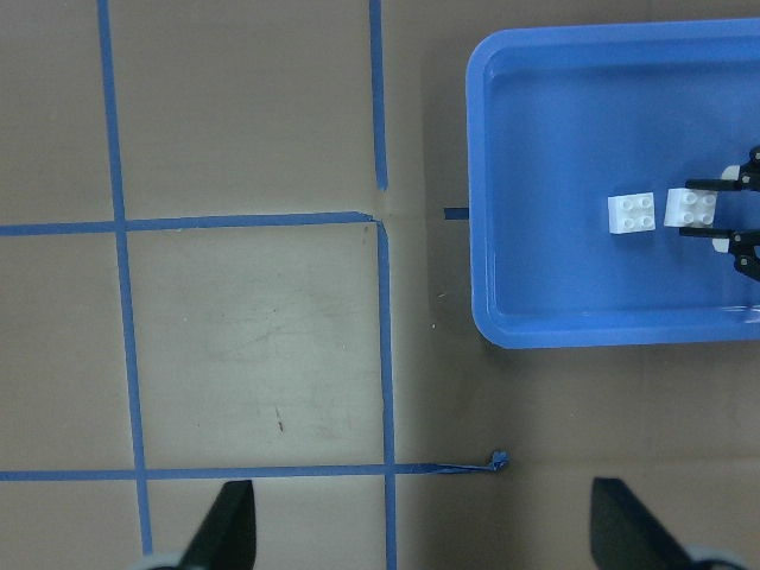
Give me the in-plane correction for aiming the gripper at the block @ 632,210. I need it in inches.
7.9 to the right and 3.4 up

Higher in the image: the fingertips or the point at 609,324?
the point at 609,324

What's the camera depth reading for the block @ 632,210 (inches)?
18.7

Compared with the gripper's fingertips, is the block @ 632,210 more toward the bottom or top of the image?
top

